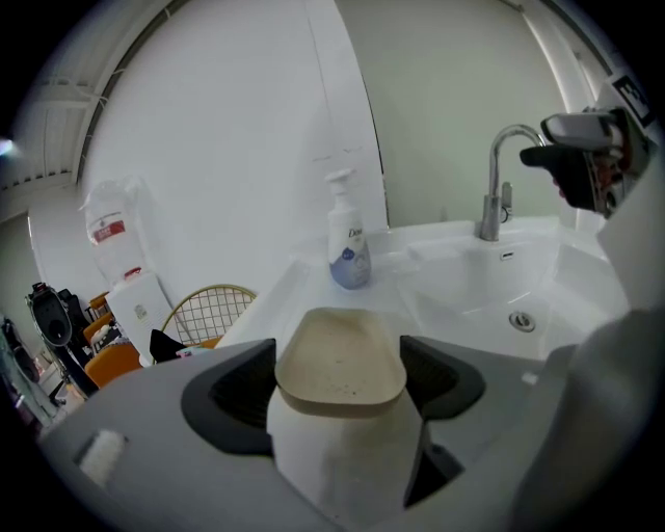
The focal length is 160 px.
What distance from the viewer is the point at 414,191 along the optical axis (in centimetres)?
45.1

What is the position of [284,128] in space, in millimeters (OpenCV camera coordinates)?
(-121, -330, 299)

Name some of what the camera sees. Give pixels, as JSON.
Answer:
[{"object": "soap dish", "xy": [340, 358]}]

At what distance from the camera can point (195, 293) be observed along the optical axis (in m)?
0.48

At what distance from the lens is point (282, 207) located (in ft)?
1.23

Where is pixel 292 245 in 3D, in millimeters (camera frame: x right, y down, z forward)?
(-112, -50, 410)

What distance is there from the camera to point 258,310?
0.653ft

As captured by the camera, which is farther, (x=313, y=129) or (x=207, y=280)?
(x=207, y=280)

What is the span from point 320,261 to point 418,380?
312 millimetres

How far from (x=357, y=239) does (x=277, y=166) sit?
295 mm

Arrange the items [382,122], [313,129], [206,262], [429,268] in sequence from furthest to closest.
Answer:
[206,262], [382,122], [313,129], [429,268]

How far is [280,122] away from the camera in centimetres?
29.3

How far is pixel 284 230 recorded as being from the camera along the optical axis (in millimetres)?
396

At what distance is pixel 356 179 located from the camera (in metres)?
0.33

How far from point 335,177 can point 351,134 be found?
0.21 metres

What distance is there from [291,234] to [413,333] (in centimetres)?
35.2

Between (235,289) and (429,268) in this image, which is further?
(235,289)

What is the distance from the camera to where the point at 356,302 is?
0.686 ft
